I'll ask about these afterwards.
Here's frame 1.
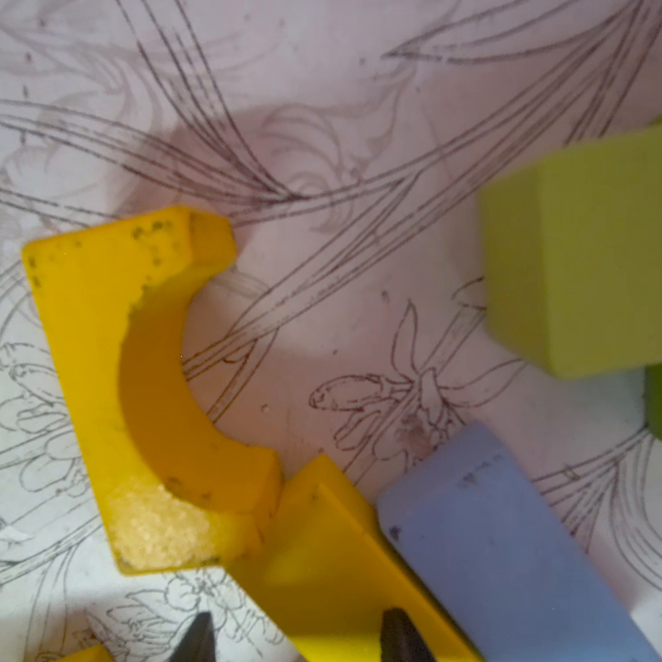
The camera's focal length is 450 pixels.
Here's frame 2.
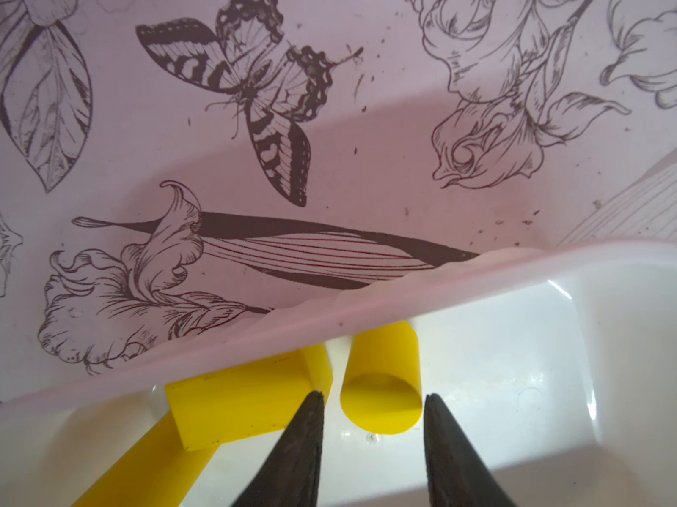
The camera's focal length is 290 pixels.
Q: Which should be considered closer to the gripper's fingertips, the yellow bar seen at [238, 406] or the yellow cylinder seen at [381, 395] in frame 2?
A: yellow cylinder
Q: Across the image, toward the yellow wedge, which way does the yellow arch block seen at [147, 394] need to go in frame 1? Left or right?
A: right
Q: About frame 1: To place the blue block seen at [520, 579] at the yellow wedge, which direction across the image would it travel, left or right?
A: left
